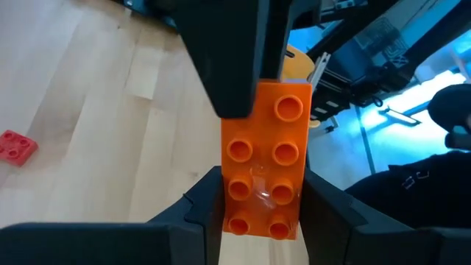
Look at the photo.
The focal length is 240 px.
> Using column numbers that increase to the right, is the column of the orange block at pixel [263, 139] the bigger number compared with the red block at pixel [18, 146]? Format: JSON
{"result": "yes"}
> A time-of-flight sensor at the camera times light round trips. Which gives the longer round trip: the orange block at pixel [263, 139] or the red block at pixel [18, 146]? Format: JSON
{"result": "the red block"}
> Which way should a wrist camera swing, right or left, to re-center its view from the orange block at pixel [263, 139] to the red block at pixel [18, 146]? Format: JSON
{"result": "left"}
